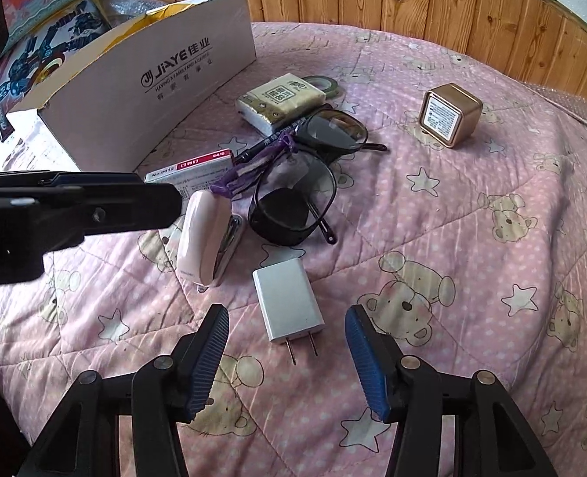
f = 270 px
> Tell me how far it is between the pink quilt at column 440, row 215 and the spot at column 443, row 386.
About 150 millimetres.
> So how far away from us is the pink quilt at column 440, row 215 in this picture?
About 186 millimetres.
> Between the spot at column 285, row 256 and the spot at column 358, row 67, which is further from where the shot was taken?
The farther one is the spot at column 358, row 67.
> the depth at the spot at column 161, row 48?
I'd say 197 millimetres.
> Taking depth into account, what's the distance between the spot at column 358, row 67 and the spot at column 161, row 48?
It comes to 256 millimetres.
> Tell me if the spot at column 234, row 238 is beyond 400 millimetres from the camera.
no
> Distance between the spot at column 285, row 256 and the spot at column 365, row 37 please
My estimate is 461 millimetres.
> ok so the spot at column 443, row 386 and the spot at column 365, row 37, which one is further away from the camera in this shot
I think the spot at column 365, row 37.
